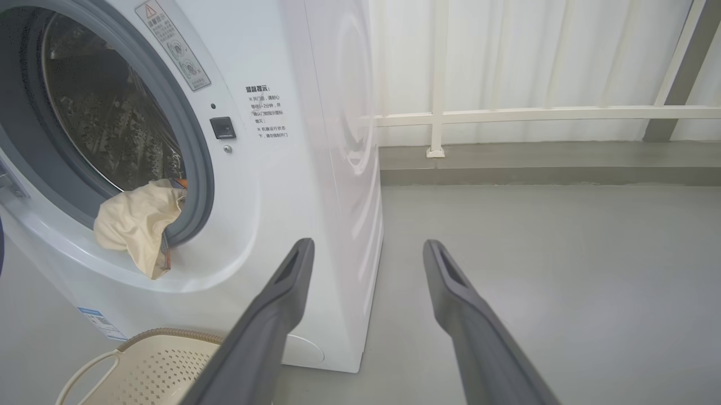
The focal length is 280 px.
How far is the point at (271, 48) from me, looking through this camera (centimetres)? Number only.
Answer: 22
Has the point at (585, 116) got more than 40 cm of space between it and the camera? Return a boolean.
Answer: true
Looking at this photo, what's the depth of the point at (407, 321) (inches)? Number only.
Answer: 24
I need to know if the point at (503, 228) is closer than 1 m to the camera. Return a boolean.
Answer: true
